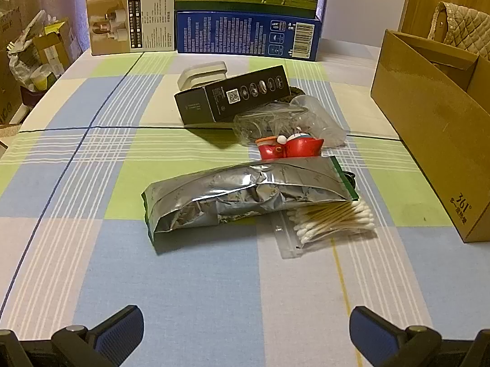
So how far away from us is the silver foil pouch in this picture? Approx. 27.0 centimeters.
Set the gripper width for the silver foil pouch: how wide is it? Approx. 4.5 centimeters.
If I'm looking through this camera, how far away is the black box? Approx. 36.3 centimeters.
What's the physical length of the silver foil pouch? Approx. 18.2 centimeters.
